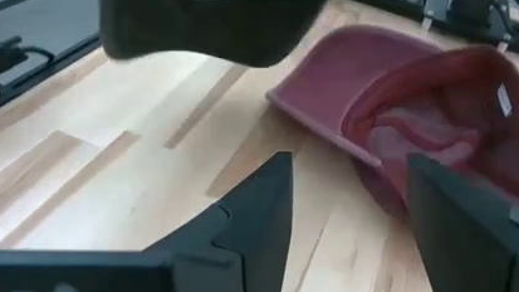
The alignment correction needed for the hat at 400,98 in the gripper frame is 75 mm right and 85 mm down.
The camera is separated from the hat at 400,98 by 392 mm.
